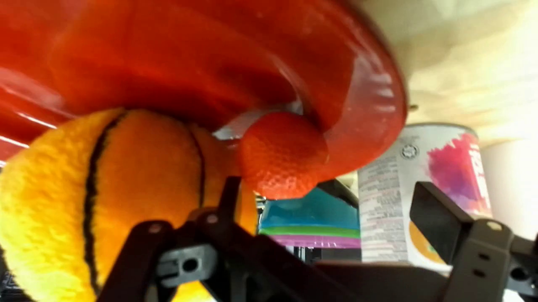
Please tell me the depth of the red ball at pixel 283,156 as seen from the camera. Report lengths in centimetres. Around 13.4cm
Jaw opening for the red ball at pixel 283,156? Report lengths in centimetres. Around 4.1cm
